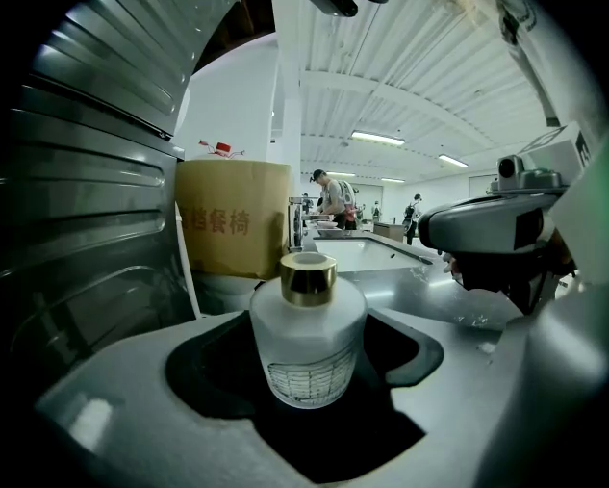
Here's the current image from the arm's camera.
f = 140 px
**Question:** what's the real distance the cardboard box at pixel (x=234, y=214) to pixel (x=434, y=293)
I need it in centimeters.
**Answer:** Approx. 58.6 cm.

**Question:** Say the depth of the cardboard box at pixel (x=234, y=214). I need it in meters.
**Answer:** Approx. 0.487 m.

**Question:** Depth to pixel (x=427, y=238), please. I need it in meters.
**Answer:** Approx. 0.073 m.

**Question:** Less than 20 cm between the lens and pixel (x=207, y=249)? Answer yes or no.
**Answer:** No.

